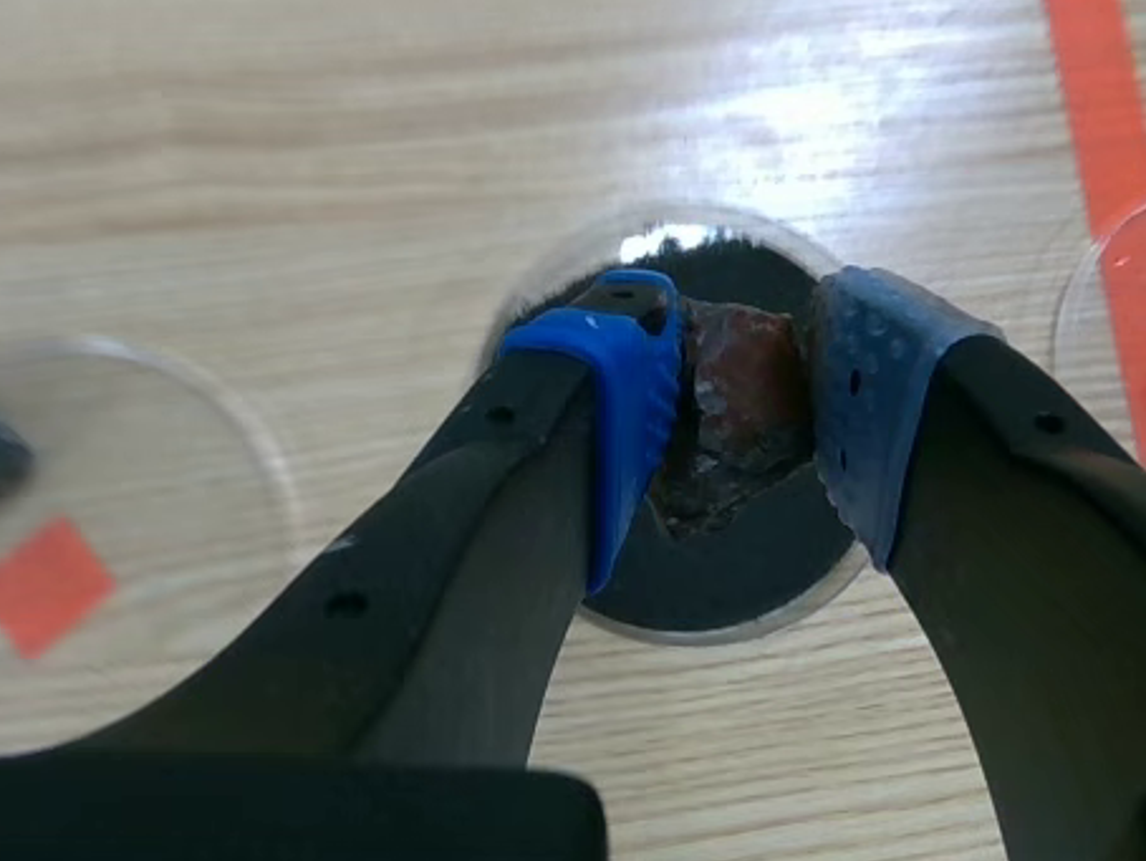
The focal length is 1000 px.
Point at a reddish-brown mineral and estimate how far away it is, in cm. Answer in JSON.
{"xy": [743, 417], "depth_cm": 14.6}
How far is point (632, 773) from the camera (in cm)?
20.0
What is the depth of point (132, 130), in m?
0.22
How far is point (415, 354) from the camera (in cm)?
21.3
